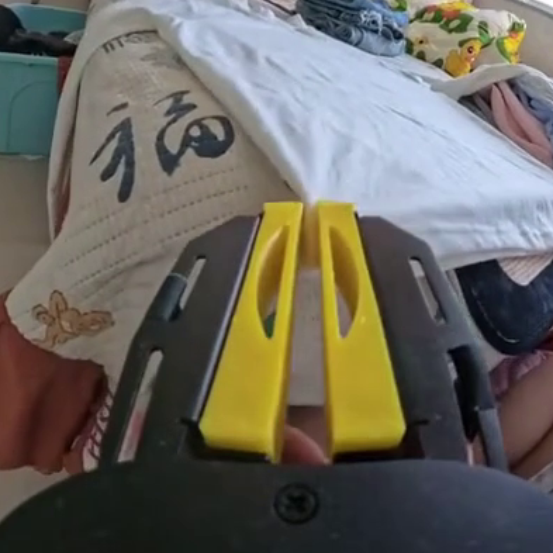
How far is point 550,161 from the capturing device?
0.54 metres

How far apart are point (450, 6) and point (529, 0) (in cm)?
68.8

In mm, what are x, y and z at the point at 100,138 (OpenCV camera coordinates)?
(-121, -88, 241)

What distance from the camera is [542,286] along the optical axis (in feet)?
0.98

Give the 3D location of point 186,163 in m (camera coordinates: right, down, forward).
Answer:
(-0.051, -0.061, 0.210)

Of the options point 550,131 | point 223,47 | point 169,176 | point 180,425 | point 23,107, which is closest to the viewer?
point 180,425

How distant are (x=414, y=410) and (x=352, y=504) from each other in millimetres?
22

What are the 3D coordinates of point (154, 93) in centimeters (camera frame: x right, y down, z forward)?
(-9.2, -12.9, 25.8)

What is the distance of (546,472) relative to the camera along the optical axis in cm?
39.4

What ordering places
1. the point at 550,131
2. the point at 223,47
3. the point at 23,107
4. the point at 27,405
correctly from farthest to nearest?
1. the point at 23,107
2. the point at 550,131
3. the point at 223,47
4. the point at 27,405

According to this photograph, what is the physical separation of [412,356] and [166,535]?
54 millimetres

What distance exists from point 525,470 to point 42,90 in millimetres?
1074

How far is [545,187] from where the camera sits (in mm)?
375

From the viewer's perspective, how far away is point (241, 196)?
8.10 inches

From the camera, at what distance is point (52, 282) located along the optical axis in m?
0.21

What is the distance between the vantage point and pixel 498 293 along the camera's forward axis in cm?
26.0

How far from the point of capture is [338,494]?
5.3cm

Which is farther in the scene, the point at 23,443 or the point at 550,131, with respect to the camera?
the point at 550,131

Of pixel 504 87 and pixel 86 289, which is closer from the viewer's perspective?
pixel 86 289

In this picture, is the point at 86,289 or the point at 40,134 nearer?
the point at 86,289

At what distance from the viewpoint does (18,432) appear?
0.28 meters

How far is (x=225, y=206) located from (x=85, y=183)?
96 millimetres

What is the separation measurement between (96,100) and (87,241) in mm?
144
